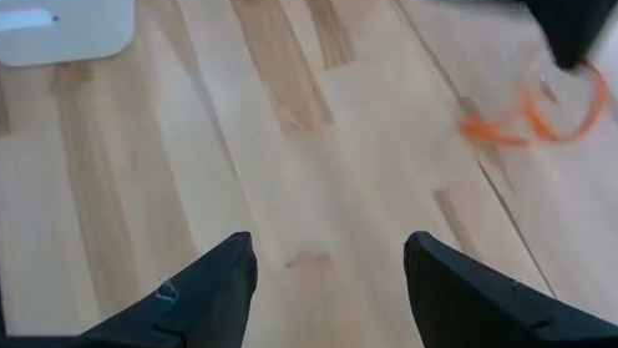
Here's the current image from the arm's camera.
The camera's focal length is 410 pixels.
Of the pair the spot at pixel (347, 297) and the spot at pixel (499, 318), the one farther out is the spot at pixel (347, 297).
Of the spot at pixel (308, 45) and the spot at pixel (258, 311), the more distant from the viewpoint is the spot at pixel (308, 45).
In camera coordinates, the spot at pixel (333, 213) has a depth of 29.9 centimeters.
